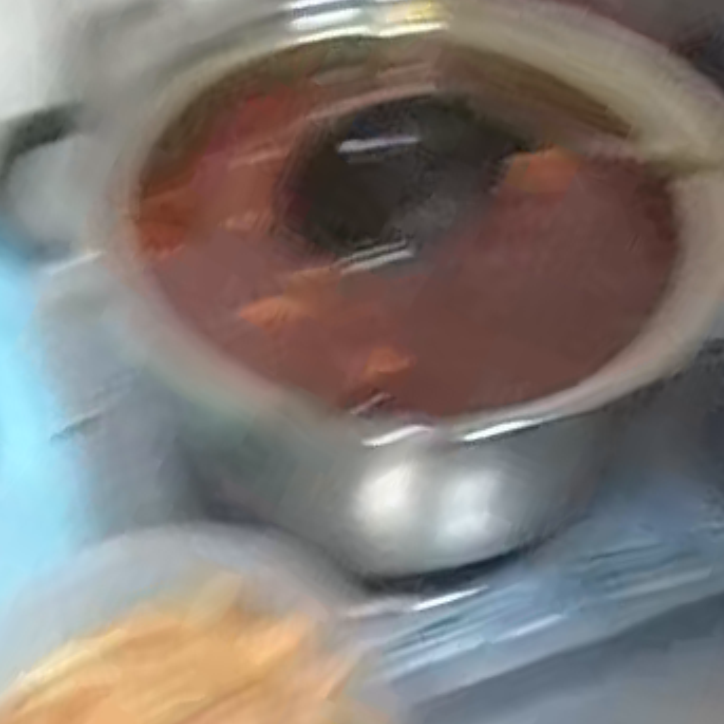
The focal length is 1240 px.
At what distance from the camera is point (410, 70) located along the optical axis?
0.61 metres

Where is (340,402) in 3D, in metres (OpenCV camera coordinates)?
(-0.009, 0.017, 0.536)

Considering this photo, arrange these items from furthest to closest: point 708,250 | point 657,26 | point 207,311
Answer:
point 657,26, point 207,311, point 708,250

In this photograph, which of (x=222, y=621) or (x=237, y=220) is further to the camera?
(x=237, y=220)

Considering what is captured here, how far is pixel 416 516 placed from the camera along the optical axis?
554 millimetres

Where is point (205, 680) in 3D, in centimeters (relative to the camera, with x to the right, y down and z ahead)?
(-4.8, 9.9, 38.1)

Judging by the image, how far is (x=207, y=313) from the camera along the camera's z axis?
0.54 m

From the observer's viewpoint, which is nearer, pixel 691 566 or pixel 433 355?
pixel 433 355

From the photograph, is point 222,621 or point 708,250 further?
point 708,250

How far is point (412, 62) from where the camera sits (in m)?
0.61

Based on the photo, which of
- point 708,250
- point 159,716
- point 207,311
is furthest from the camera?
point 207,311

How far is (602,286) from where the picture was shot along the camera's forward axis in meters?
0.50

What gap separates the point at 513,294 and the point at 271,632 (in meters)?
0.19

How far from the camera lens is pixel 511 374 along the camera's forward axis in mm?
525

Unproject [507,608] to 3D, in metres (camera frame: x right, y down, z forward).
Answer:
(0.066, 0.113, 0.576)

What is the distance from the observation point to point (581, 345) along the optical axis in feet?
1.68

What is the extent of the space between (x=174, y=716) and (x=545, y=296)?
0.743 ft

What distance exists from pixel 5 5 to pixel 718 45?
1.406 feet

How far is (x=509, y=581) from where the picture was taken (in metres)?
0.57

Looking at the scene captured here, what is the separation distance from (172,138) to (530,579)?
26.1 cm

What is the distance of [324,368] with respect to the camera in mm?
532

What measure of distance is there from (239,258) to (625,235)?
16.6cm

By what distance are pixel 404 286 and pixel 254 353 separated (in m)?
0.07
